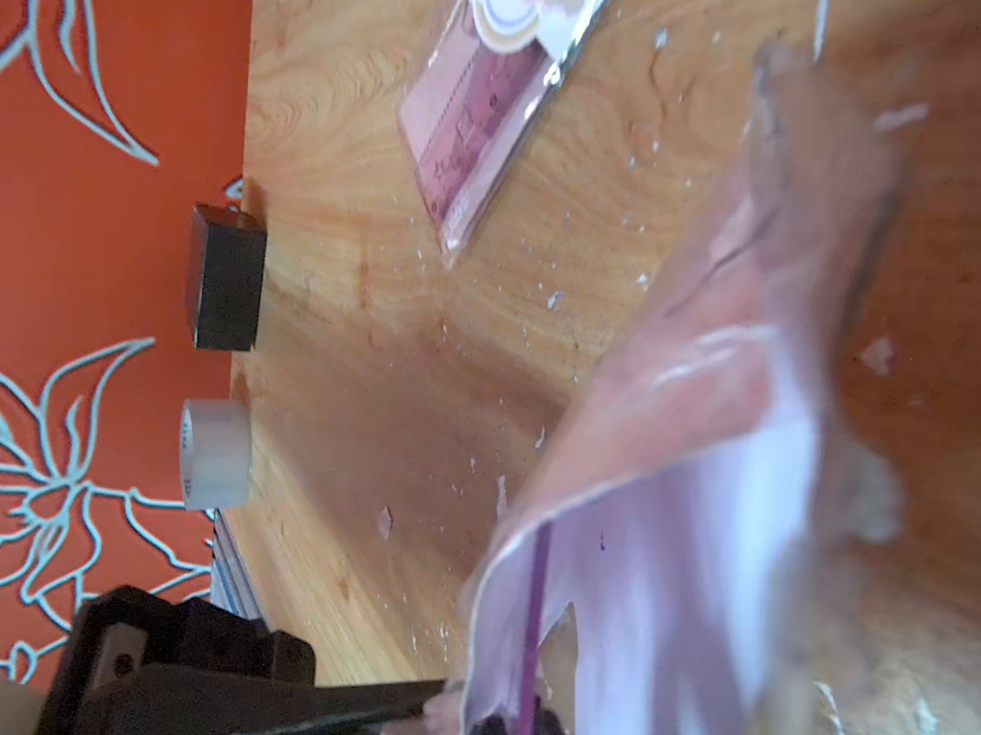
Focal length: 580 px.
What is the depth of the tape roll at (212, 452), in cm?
49.6
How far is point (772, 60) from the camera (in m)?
0.134
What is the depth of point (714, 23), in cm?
14.6
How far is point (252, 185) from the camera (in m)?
0.517
